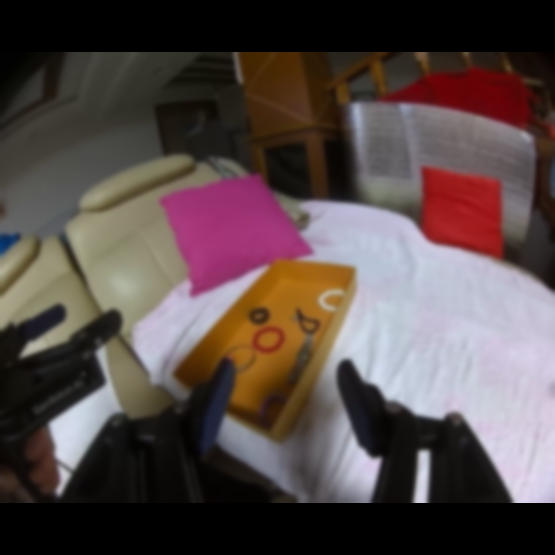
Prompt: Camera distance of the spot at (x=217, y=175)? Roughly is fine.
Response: ~99 centimeters

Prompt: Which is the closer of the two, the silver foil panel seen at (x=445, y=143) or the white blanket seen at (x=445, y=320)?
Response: the white blanket

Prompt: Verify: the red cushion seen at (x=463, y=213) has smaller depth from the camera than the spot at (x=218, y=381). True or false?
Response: false

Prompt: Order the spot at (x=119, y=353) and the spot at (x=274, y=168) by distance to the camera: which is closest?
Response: the spot at (x=119, y=353)

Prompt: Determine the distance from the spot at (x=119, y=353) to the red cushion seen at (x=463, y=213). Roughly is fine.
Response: ~132 centimeters

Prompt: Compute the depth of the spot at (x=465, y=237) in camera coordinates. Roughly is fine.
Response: ~66 centimeters

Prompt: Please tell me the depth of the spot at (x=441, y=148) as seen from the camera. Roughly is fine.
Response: ~71 centimeters

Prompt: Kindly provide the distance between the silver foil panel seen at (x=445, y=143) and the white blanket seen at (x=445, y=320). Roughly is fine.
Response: ~90 centimeters

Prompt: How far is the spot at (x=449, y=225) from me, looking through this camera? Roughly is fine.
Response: ~71 centimeters

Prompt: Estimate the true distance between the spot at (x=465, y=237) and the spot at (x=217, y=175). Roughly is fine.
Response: ~112 centimeters

